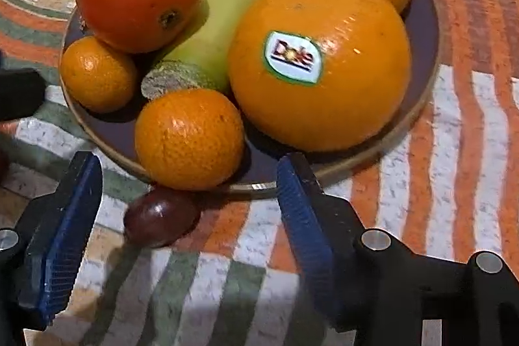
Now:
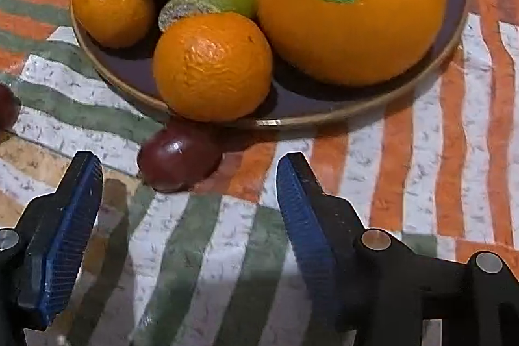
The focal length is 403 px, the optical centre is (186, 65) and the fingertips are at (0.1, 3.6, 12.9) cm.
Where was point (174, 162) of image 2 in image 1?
[156, 223]
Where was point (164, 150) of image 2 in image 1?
[146, 214]
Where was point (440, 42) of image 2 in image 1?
[408, 103]
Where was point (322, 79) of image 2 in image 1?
[293, 146]
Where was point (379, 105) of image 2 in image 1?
[348, 166]
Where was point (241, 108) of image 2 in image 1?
[215, 178]
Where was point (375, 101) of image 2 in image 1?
[344, 163]
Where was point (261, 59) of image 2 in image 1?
[233, 135]
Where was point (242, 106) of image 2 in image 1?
[216, 177]
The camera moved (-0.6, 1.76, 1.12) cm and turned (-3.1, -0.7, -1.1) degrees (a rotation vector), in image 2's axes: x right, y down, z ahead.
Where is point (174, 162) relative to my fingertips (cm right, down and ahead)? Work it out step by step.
In image 1: (156, 223)
Lens distortion: too large to triangulate
Depth by eye: about 12.5 cm
Right of the camera = (x - centre x) * depth / focal length = (174 - 186) * 12.5 / 403 = -0.4 cm
Down from the camera = (y - centre y) * depth / focal length = (162 - 65) * 12.5 / 403 = 3.0 cm
From the fingertips = (right, down, depth) - fingertips = (-0.4, 3.0, 12.5) - (0.1, 3.6, 12.9) = (-0.5, -0.6, -0.4) cm
Would closing now pinch that exact spot? yes
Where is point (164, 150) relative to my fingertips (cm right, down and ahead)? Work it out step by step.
In image 1: (146, 214)
Lens distortion: too large to triangulate
Depth by eye: about 12.6 cm
Right of the camera = (x - centre x) * depth / focal length = (164 - 186) * 12.6 / 403 = -0.7 cm
Down from the camera = (y - centre y) * depth / focal length = (150 - 65) * 12.6 / 403 = 2.7 cm
From the fingertips = (right, down, depth) - fingertips = (-0.7, 2.7, 12.6) - (0.1, 3.6, 12.9) = (-0.8, -0.9, -0.3) cm
Would closing now pinch that exact spot? yes
